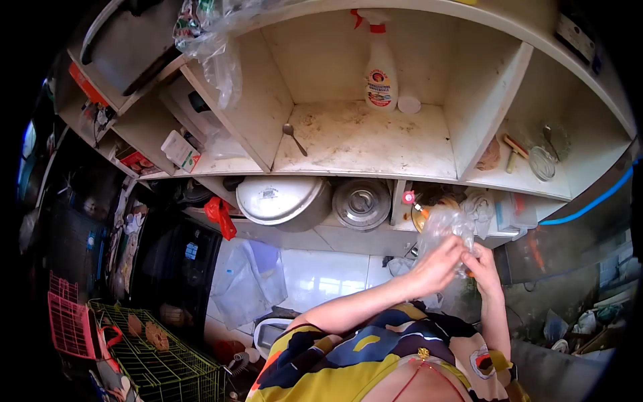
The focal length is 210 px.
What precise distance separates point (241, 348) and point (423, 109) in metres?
1.771

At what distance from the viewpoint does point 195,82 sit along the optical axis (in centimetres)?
23.8

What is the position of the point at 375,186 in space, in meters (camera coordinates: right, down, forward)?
(0.146, -0.080, 0.697)

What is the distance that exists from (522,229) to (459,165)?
1.520 feet

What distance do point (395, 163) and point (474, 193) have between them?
19.81 inches

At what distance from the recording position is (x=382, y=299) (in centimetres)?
33.9

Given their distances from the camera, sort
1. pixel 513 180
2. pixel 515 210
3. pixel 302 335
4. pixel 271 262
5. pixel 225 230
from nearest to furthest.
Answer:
pixel 302 335
pixel 513 180
pixel 515 210
pixel 225 230
pixel 271 262

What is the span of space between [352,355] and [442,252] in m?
0.234

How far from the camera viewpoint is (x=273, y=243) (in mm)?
1340

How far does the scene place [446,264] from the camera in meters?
0.317

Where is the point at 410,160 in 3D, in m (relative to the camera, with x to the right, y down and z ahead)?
(0.180, -0.114, 0.444)

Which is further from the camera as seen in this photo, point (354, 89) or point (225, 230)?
point (225, 230)

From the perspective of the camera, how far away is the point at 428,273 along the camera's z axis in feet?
1.070

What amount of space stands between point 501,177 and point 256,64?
2.152 ft

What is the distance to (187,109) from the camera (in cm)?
43.2

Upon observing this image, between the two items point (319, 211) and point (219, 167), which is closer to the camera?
point (219, 167)

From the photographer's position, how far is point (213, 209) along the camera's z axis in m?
0.749

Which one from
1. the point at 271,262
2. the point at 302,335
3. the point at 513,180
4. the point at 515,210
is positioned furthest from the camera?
the point at 271,262

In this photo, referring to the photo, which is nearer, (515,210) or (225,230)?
(515,210)

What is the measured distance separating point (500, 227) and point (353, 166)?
67.7 centimetres

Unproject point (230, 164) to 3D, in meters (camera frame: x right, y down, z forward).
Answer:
(-0.307, -0.138, 0.555)

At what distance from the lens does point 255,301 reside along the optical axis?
1.418 metres

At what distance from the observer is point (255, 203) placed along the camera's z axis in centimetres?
63.4
